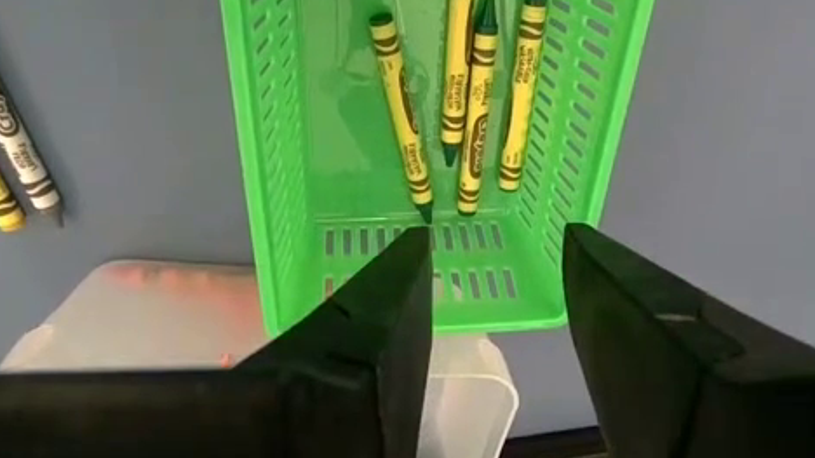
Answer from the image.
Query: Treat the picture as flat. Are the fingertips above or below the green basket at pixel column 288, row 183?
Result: below
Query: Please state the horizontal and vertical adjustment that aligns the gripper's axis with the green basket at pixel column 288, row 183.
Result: 64 mm to the left and 20 mm down
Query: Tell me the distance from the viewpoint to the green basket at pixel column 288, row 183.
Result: 197 mm
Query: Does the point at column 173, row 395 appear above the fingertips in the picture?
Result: no
